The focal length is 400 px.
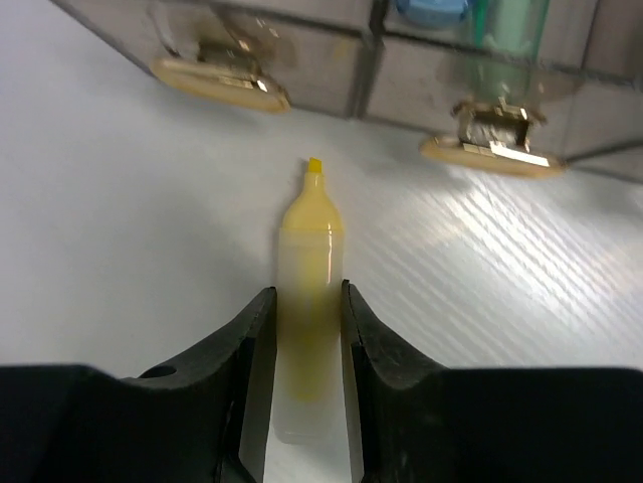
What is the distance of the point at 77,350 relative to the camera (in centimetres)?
15.2

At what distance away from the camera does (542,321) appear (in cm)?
15.3

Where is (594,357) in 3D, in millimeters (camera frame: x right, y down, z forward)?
(106, 44, 154)

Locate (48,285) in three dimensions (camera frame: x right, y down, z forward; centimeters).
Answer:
(-10.5, 1.6, 15.1)

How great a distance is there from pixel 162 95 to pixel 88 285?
0.254 feet

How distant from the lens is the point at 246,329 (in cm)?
10.0

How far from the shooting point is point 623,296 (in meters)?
0.15

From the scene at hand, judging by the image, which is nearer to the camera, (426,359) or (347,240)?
(426,359)

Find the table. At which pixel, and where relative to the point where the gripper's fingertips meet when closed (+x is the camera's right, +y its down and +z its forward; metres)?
(121, 221), offset (-0.072, -0.028, 0.001)

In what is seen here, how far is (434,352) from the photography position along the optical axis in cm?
15.3

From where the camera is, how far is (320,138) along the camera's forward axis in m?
0.15

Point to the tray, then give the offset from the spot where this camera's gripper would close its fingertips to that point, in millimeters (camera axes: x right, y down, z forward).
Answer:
[332,75], offset (8, -65, -41)

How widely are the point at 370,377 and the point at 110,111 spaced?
0.14 metres

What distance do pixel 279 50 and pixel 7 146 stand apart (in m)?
0.12

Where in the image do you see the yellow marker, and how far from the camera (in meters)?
(311, 236), 0.136 meters

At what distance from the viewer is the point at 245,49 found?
10.0 cm

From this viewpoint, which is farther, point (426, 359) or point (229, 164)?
point (229, 164)

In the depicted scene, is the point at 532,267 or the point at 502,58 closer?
the point at 502,58

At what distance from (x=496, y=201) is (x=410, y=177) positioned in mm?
34

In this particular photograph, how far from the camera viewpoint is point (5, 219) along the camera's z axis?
14.9 centimetres
